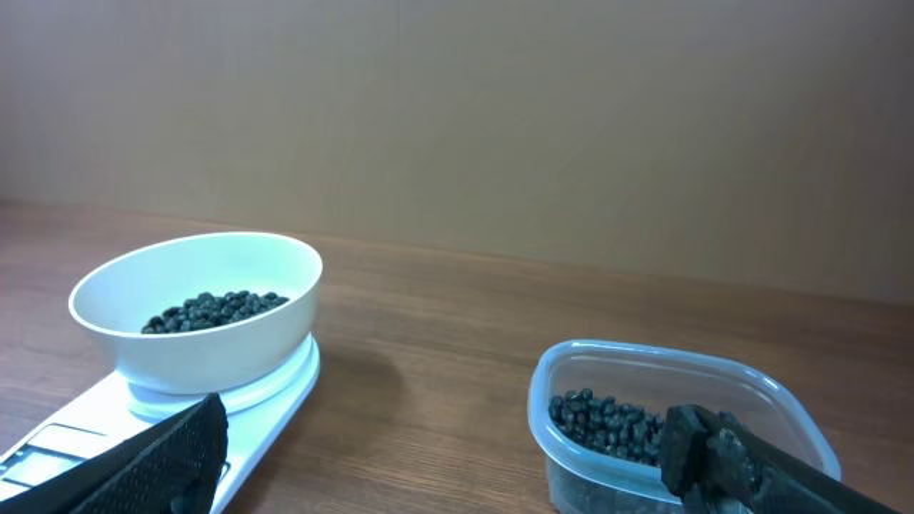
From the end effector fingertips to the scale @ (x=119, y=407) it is 13 inches.
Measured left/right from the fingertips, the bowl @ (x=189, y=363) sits 6 inches left.
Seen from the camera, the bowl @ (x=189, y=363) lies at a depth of 11 inches.
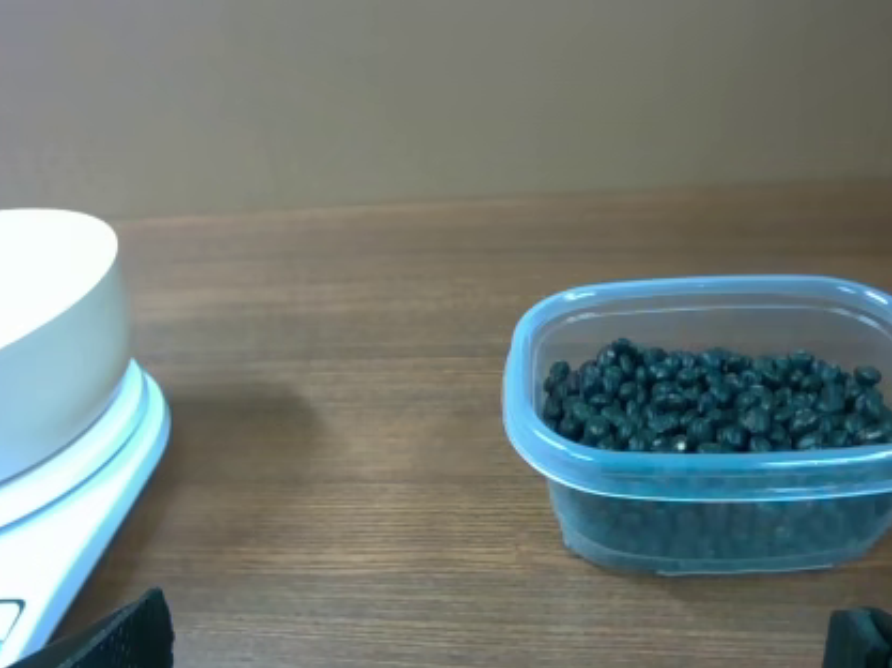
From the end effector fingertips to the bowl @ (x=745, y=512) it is 6 inches.
